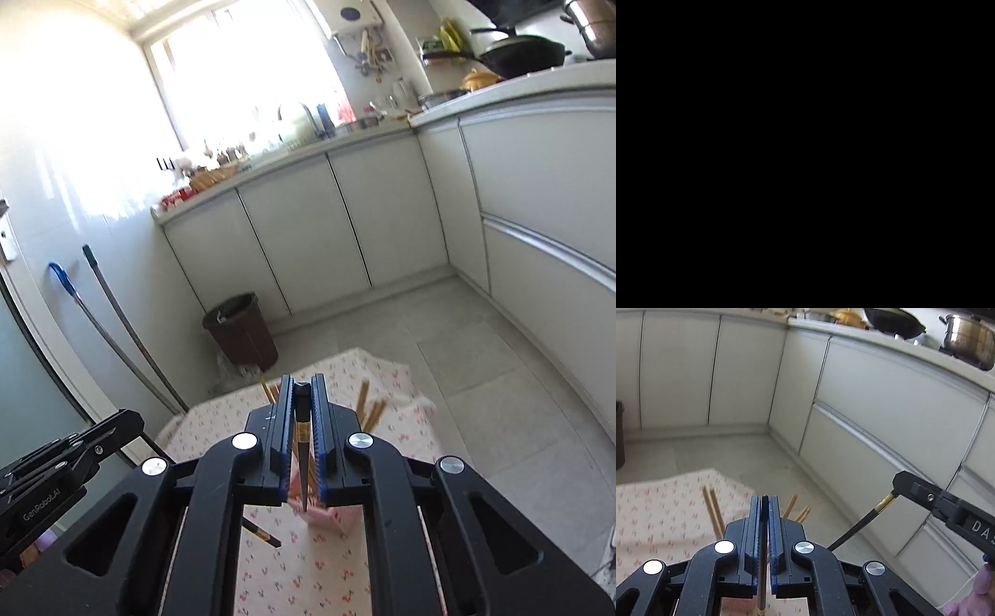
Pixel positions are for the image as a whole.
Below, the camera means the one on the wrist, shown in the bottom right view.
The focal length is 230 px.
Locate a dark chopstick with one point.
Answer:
(762, 590)

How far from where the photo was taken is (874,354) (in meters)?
0.761

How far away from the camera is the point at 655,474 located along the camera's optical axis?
901 mm

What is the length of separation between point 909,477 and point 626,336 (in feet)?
3.936

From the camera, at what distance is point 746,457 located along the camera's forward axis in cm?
124.3

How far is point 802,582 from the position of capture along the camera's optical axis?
0.069m

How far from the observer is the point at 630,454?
36.95 inches

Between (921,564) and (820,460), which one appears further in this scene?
(820,460)

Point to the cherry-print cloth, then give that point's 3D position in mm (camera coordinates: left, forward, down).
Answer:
[618, 538], at (387, 346, 178)

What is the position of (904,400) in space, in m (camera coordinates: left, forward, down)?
(-0.341, 0.698, -0.198)

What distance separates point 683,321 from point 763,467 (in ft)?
2.873

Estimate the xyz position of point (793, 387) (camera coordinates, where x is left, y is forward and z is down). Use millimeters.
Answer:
(59, 1200, -407)

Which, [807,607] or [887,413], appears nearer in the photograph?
[807,607]

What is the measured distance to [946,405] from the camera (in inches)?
22.71

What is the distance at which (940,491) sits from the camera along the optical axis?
145 millimetres

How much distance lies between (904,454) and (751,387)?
93.7cm

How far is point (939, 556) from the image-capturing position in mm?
625

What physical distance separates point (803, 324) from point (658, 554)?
1.141 meters

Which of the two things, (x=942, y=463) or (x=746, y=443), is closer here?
(x=942, y=463)
